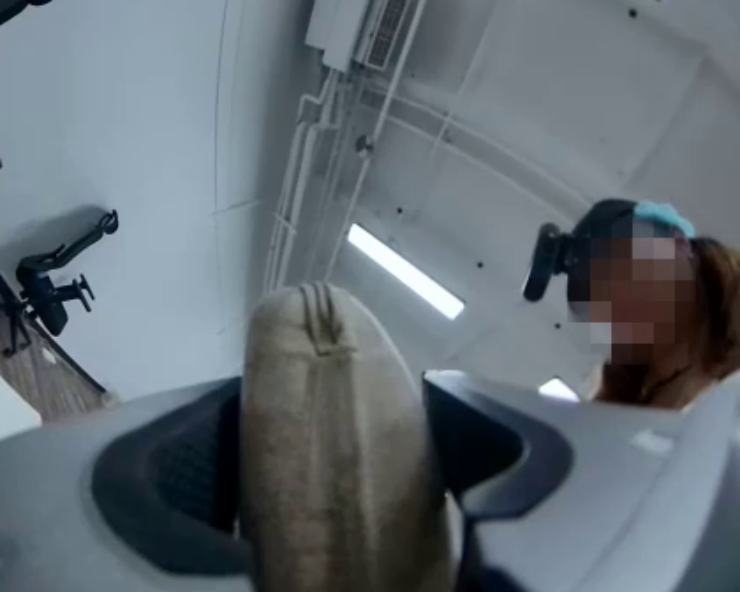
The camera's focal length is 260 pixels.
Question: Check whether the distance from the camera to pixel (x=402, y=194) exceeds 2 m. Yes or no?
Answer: Yes.

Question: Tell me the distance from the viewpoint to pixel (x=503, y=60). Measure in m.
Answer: The distance between the lens and pixel (x=503, y=60) is 1.44 m.

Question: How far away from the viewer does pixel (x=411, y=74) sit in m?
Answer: Pixel (x=411, y=74) has a depth from the camera of 1.82 m.

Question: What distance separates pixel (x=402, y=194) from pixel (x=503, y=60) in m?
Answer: The Euclidean distance from pixel (x=402, y=194) to pixel (x=503, y=60) measures 1.55 m.

